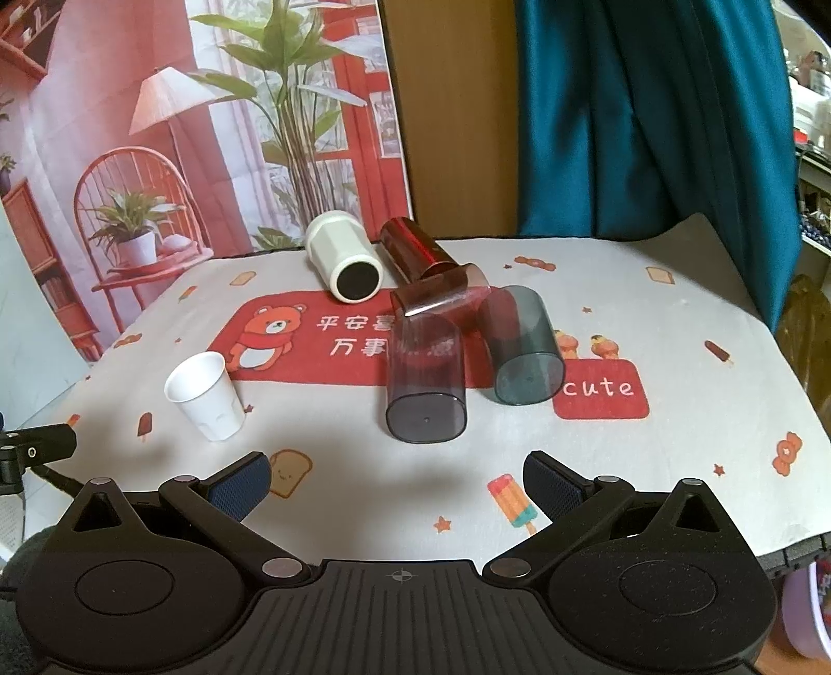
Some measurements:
The red bear panel @ [270, 338] and the blue curtain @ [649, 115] are 56.4 cm apart.
The physical width of the cream cup comes out to 7.6 cm.
The distance from the camera to the cream cup is 44.1 cm.
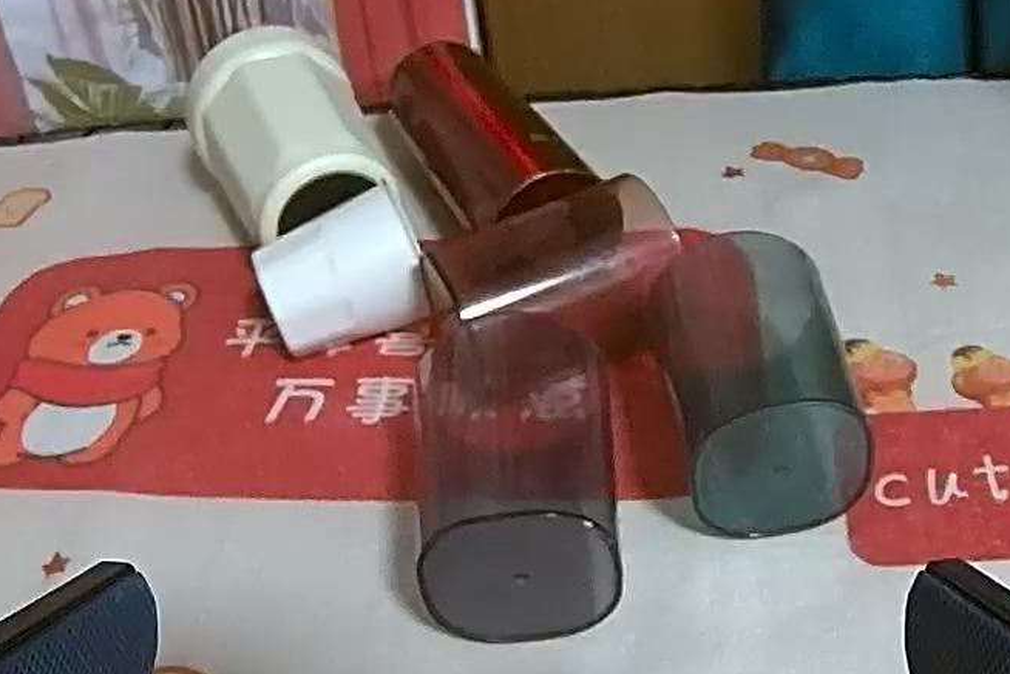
The dark red cup @ [484, 127] and the blue-grey cup @ [763, 393] are 23.8 cm apart.
The physical width of the small white cup @ [338, 275] comes out to 6.9 cm.
The distance from the camera to the large white cup @ [277, 127] is 52.4 cm.
